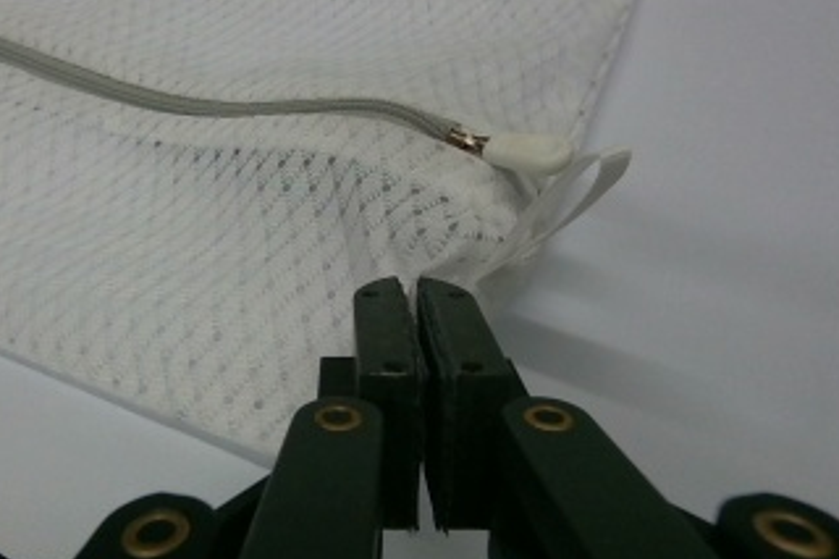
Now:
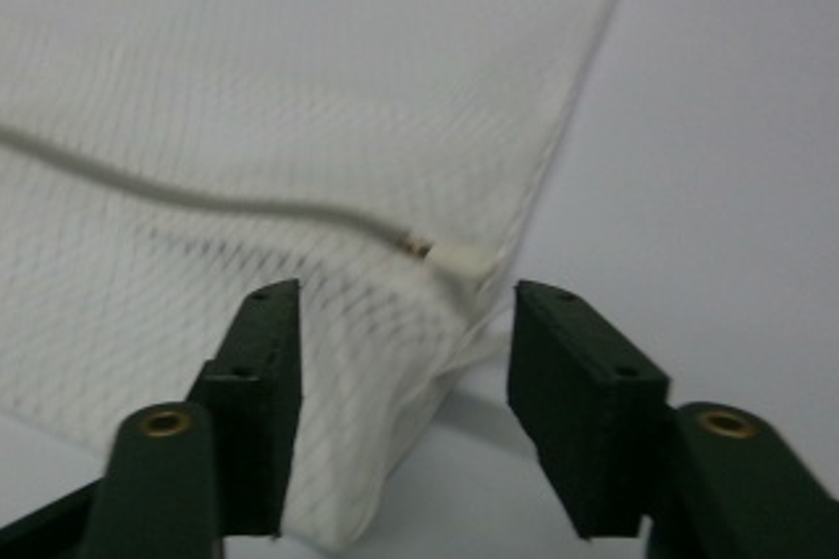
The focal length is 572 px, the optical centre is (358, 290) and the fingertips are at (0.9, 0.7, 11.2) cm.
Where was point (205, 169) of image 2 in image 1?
[215, 70]
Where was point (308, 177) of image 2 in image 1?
[334, 70]
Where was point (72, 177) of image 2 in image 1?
[62, 85]
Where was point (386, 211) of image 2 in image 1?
[428, 107]
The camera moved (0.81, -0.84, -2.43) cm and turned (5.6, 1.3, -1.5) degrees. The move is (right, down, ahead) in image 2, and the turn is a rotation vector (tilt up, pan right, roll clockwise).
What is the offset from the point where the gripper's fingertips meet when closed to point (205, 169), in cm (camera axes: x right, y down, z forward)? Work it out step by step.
In image 1: (215, 70)
Lens distortion: small
Without the rotation = (215, 70) rotated by (-5.6, -1.3, 1.5) degrees = (211, 127)
Shift in y = 127 − 169 = -42 px
Pixels from centre = 127 − 290 = -163 px
Depth = (focal length × move down − pixels from centre × move ahead) ÷ shift = (572 × (-0.84) − (-163) × (-2.43)) ÷ (-42) = (-480.48 − 396.09) ÷ (-42) = -876.57 ÷ (-42) = 20.9 cm
Right of the camera = (x − centre x) × depth ÷ focal length = (205 − 358) × 20.9 ÷ 572 = -5.6 cm
Down from the camera = (y − centre y) × depth ÷ focal length = (169 − 290) × 20.9 ÷ 572 = -4.4 cm
Offset = (right, down, depth) − fingertips = (-5.6, -4.4, 20.9) − (0.9, 0.7, 11.2) = (-6.5, -5.1, 9.7) cm
If I closed now, would that point be between the fingertips? no
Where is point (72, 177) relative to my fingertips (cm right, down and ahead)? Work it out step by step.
In image 1: (62, 85)
Lens distortion: small
Without the rotation = (62, 85) rotated by (-5.6, -1.3, 1.5) degrees = (59, 137)
Shift in y = 137 − 177 = -40 px
Pixels from centre = 137 − 290 = -153 px
Depth = (focal length × move down − pixels from centre × move ahead) ÷ shift = (572 × (-0.84) − (-153) × (-2.43)) ÷ (-40) = (-480.48 − 371.79) ÷ (-40) = -852.27 ÷ (-40) = 21.3 cm
Right of the camera = (x − centre x) × depth ÷ focal length = (72 − 358) × 21.3 ÷ 572 = -10.7 cm
Down from the camera = (y − centre y) × depth ÷ focal length = (177 − 290) × 21.3 ÷ 572 = -4.2 cm
Offset = (right, down, depth) − fingertips = (-10.7, -4.2, 21.3) − (0.9, 0.7, 11.2) = (-11.6, -4.9, 10.1) cm
If I closed now, would that point be between the fingertips? no
